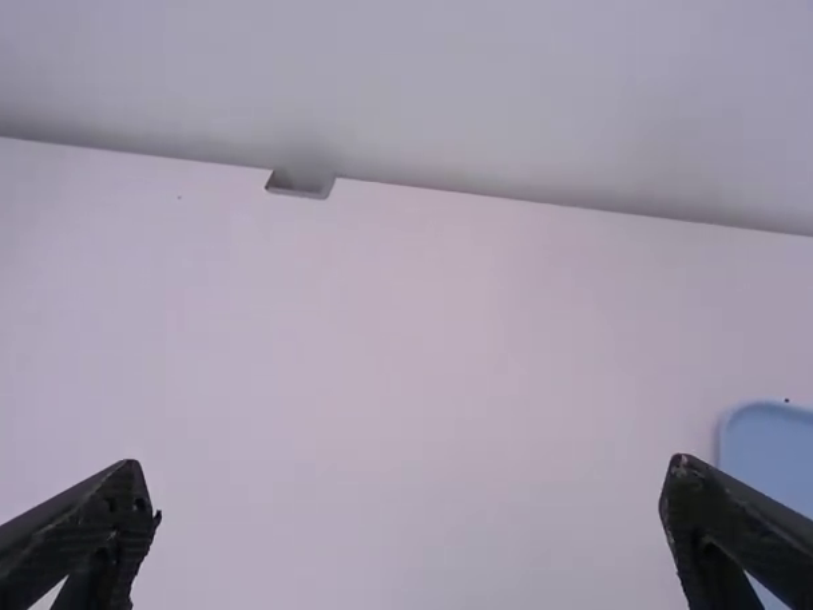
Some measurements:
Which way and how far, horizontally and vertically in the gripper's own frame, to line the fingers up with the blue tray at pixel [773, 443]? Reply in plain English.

To center the blue tray at pixel [773, 443] on the tool axis, the gripper moves 0.243 m to the right and 0.165 m down.

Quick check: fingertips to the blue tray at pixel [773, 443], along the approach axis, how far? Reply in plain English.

The fingertips would come level with the blue tray after a forward move of 0.196 m.

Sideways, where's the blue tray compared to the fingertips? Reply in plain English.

To be in line with the blue tray, the fingertips should slide 0.243 m to the right.

